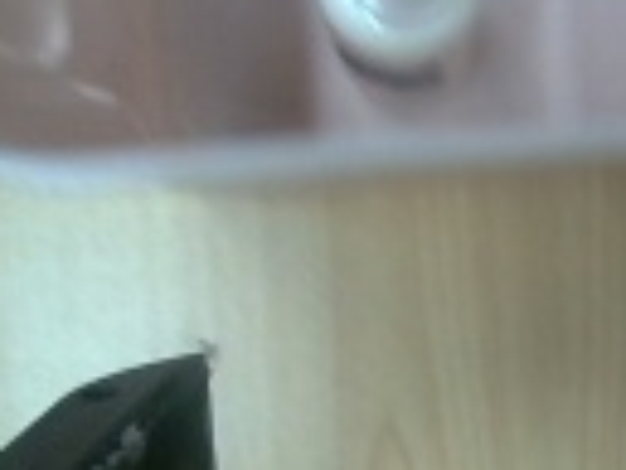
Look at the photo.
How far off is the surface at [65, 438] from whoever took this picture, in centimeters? 8.5
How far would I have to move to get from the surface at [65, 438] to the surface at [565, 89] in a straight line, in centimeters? 18.0
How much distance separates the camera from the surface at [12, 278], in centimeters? 25.6
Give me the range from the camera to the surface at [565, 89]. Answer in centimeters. 24.0
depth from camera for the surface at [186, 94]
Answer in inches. 9.7
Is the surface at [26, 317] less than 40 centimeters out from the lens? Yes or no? yes
